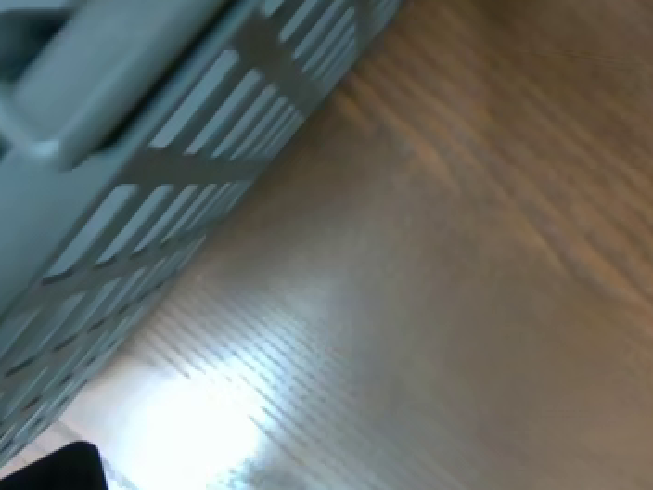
From where the camera sits, does the spot at <115, 414> lie nearer than the spot at <136, 28>? (yes/no)
no
The spot at <25, 483> and the spot at <60, 318>: which one is nearer to the camera? Tell me briefly.
Looks like the spot at <25, 483>.
For the spot at <624, 188> and the spot at <240, 179>, whose distance to the camera is larger? Tell me briefly.
The spot at <624, 188> is the more distant one.
Can you tell how far the spot at <167, 99> is from the camera? Tell me briefly.
11.7 centimetres from the camera.
